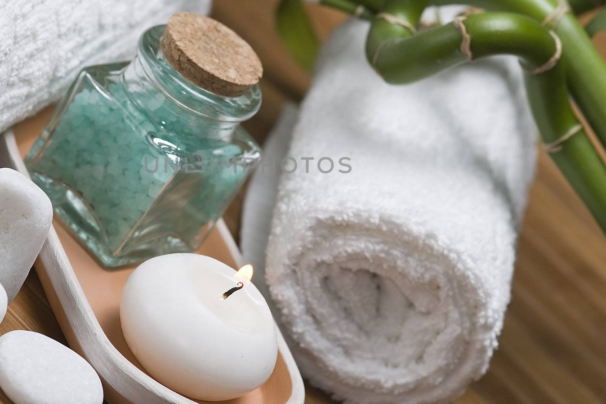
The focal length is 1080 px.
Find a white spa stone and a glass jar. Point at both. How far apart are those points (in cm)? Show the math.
White spa stone: pixel (5, 225), depth ≈ 30.3 cm
Glass jar: pixel (143, 158), depth ≈ 33.5 cm
Gap across the image ≈ 4.0 cm
Depth gap = 33.5 - 30.3 = 3.2 cm
Distance = √(gap across the image² + depth gap²) = √(4.0² + 3.2²) = 5.1 cm
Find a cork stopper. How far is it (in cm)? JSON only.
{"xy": [210, 55], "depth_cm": 34.1}
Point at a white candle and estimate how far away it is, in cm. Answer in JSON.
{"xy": [198, 327], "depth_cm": 30.9}
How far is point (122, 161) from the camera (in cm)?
33.7
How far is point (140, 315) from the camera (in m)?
0.31
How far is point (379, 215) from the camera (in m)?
0.35
